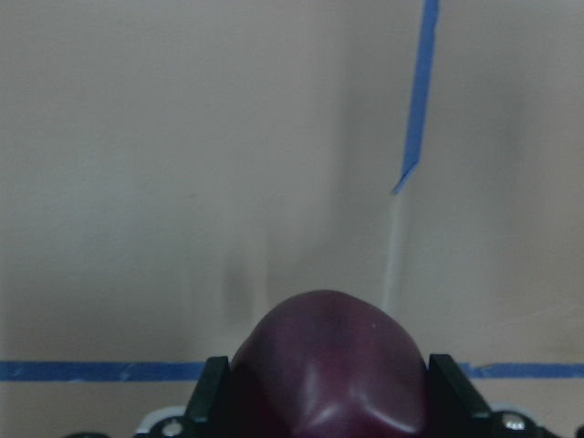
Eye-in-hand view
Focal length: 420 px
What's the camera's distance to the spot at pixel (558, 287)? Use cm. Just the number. 25.9
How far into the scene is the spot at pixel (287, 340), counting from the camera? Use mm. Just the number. 137
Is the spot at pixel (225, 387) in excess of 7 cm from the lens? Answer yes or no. Yes
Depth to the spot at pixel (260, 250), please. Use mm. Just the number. 219
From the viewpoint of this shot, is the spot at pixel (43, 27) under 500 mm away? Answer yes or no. Yes
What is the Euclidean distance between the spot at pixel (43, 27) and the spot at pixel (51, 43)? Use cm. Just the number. 0.7
